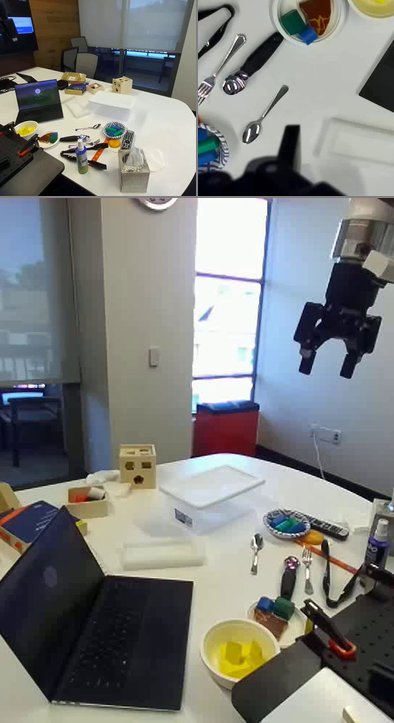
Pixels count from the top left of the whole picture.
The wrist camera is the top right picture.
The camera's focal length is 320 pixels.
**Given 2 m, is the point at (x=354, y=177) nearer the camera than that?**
Yes

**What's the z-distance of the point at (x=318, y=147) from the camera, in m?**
0.823

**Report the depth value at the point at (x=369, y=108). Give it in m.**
0.778

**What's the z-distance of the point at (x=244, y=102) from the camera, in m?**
0.760

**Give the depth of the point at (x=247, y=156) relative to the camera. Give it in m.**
0.829

